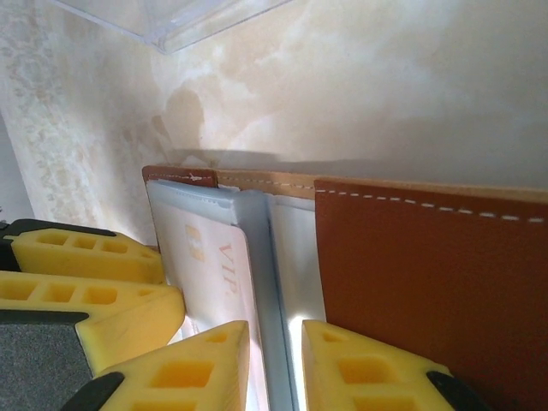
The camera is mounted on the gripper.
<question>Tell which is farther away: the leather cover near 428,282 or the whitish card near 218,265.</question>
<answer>The whitish card</answer>
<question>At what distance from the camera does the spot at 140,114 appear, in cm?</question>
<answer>14.6cm</answer>
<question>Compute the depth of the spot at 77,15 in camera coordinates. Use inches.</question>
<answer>6.7in</answer>
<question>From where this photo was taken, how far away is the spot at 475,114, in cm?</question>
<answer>5.5cm</answer>
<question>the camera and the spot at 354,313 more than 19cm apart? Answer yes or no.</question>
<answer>No</answer>
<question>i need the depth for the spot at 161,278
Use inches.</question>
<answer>5.7in</answer>
